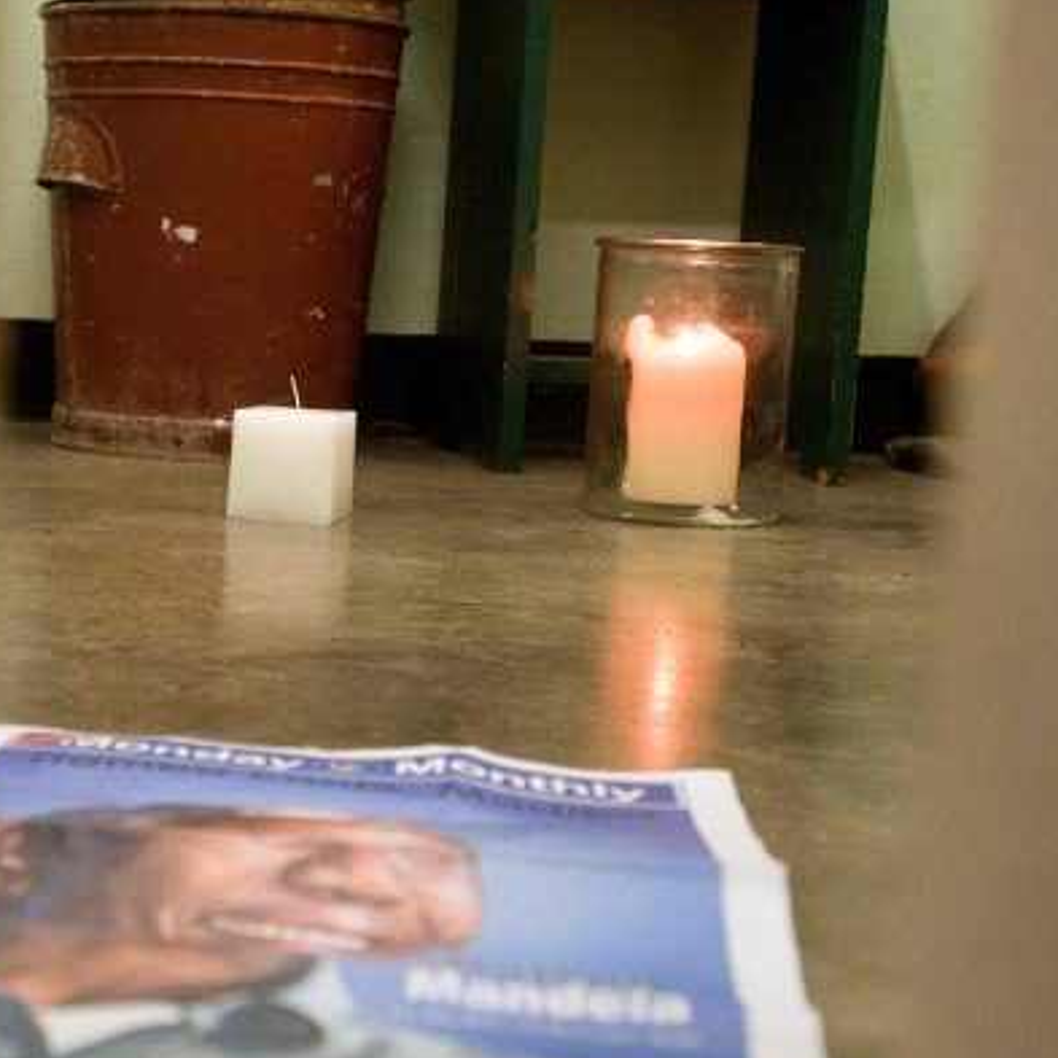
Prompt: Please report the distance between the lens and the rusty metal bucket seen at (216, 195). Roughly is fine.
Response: ~78 in

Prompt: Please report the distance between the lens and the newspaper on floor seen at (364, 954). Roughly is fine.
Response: ~37 in

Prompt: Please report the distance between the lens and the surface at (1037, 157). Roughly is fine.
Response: ~26 in

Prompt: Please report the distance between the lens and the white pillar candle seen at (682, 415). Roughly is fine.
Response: ~69 in

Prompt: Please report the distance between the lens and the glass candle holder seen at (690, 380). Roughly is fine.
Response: ~68 in

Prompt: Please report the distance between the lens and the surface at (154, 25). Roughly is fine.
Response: ~78 in

